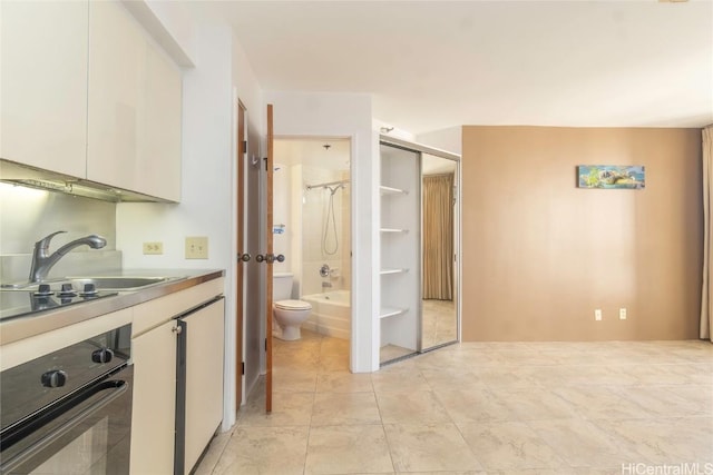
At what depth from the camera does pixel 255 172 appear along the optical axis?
102 inches

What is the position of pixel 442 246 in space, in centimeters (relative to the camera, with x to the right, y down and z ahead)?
(92, 9, 353)

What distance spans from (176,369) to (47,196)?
0.96 metres

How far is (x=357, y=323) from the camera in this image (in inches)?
111

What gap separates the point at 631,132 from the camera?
3705 mm

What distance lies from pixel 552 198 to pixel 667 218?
4.33ft

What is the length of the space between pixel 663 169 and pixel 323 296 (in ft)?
13.9

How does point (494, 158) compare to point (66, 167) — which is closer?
point (66, 167)

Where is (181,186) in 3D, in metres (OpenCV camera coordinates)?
(-1.00, -0.29, 1.89)

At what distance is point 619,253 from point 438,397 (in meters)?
2.88

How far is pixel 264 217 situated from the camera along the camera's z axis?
2840mm

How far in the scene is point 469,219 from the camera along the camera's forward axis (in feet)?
12.0

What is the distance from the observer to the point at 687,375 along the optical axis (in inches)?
108

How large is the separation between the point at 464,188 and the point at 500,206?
45 centimetres

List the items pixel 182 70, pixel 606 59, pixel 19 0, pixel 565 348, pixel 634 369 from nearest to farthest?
pixel 19 0 → pixel 182 70 → pixel 606 59 → pixel 634 369 → pixel 565 348

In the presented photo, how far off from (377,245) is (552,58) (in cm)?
186

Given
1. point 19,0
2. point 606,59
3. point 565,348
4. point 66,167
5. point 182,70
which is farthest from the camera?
point 565,348

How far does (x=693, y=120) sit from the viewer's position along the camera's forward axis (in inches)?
137

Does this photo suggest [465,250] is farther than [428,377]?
Yes

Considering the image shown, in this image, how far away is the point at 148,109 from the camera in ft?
5.16

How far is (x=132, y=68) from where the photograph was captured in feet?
4.71

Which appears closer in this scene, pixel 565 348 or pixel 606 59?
pixel 606 59

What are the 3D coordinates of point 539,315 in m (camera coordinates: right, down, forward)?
(2.02, 0.86, 3.66)
